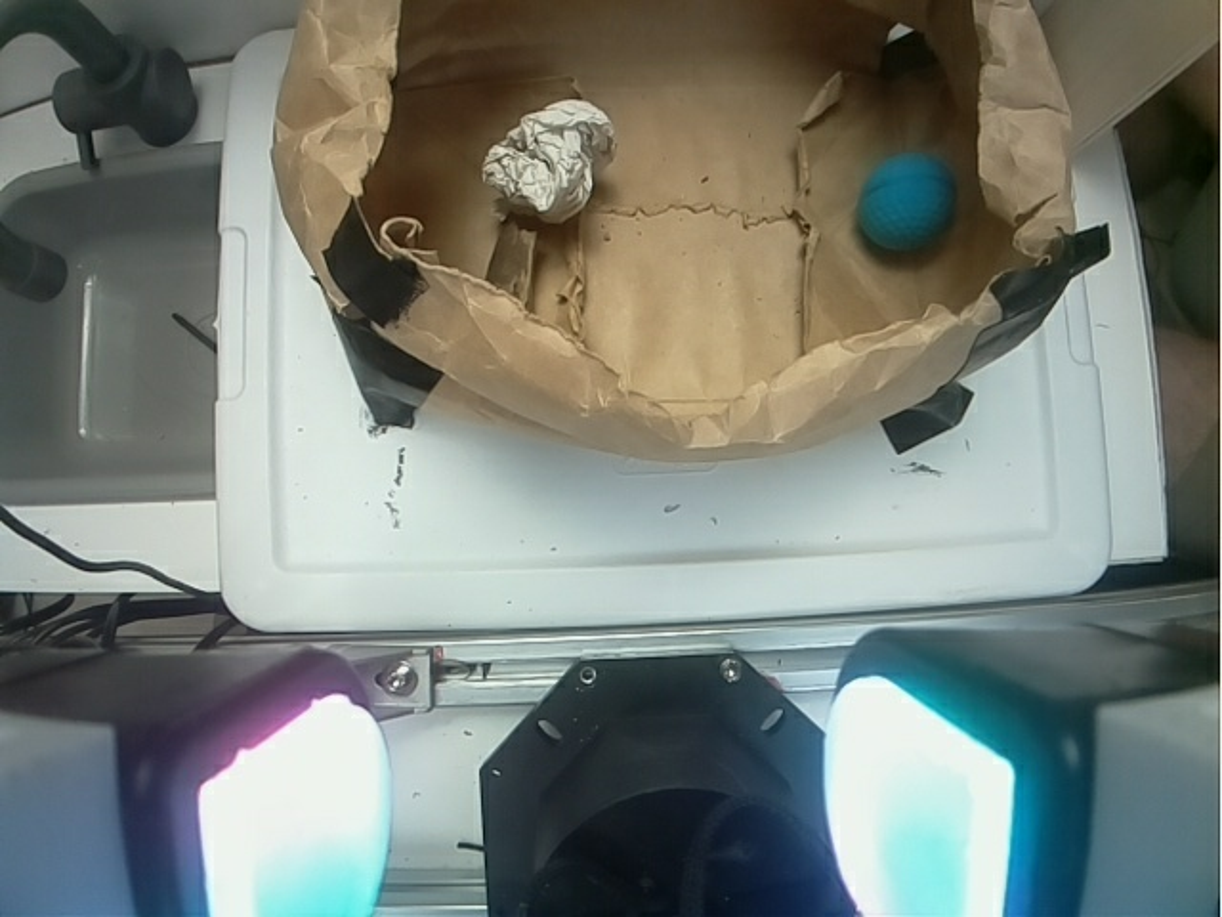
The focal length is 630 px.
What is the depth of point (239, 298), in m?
0.30
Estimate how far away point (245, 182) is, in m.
0.30
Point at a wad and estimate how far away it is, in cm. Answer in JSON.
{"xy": [550, 157], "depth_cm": 24.7}
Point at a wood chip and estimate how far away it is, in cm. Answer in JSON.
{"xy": [512, 251], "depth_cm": 27.5}
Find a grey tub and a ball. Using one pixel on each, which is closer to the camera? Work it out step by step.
Grey tub: pixel (96, 325), depth: about 32.6 cm
Ball: pixel (907, 201), depth: about 26.3 cm
Depths: 26.3 < 32.6
Closer to the camera: ball
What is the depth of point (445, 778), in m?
0.28
